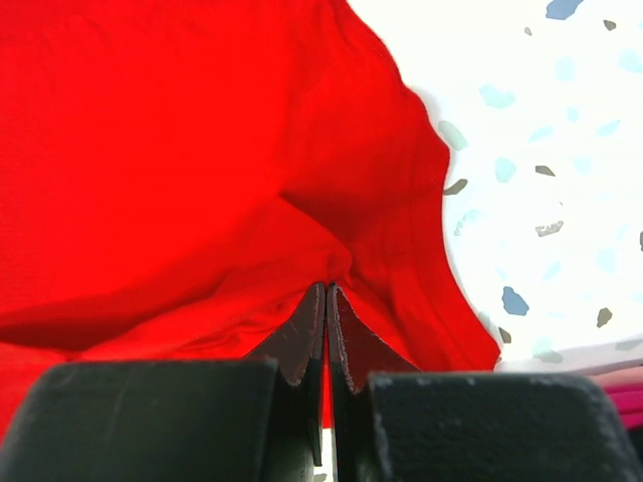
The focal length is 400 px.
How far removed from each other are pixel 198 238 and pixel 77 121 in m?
0.105

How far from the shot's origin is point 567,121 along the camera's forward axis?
19.6cm

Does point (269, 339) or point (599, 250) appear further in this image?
point (599, 250)

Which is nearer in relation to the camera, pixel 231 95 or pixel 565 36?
pixel 565 36

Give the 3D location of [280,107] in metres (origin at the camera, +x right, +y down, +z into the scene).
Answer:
(-0.027, -0.078, 0.219)

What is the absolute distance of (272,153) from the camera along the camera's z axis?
22.9cm

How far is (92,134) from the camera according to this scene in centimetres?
24.9

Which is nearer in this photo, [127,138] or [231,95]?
[231,95]

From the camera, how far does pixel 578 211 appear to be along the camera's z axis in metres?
0.209

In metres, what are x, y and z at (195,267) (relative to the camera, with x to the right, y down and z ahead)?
(-0.091, 0.014, 0.267)

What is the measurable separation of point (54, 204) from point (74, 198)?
0.019m

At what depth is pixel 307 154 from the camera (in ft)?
0.738

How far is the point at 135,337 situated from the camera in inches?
11.38

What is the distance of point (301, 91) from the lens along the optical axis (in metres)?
0.214

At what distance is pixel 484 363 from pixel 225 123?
21.4 centimetres

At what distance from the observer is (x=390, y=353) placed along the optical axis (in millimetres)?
84

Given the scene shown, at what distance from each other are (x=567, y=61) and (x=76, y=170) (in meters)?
0.295

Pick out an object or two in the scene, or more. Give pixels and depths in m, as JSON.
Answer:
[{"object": "red fabric", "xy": [181, 152], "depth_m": 0.241}]
